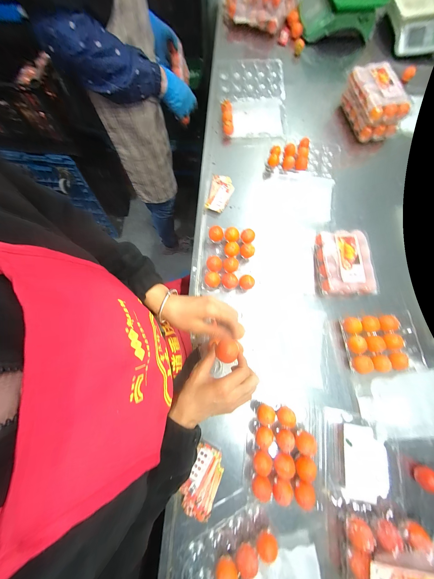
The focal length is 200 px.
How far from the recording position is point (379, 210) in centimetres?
64.5

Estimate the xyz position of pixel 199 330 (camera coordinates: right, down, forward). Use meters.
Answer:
(-0.030, 0.071, 0.335)

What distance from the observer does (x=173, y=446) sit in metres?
0.280

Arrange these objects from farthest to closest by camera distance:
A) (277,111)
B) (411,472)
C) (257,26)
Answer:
(257,26)
(277,111)
(411,472)

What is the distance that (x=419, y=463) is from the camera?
45.4 centimetres

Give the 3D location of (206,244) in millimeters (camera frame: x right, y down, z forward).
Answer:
(-30, -134, 588)

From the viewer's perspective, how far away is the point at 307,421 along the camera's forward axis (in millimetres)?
469

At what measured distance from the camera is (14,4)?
27.71 inches

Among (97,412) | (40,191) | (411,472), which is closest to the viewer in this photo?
(97,412)

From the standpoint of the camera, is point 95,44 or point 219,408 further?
point 95,44

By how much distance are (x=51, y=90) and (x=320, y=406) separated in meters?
1.441

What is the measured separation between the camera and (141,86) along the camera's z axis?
53.6 centimetres

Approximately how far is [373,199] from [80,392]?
0.882 m

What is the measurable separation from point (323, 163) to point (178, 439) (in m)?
0.843

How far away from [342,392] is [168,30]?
1.243 m

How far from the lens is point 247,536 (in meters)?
0.413

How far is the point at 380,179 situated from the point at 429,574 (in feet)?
3.091

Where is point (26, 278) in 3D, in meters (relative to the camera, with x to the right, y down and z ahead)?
(-0.142, -0.008, 0.146)

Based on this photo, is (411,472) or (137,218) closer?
(411,472)

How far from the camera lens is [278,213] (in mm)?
615

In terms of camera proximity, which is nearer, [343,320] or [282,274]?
[343,320]

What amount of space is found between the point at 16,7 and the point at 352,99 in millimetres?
1249

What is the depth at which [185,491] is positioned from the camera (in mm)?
433
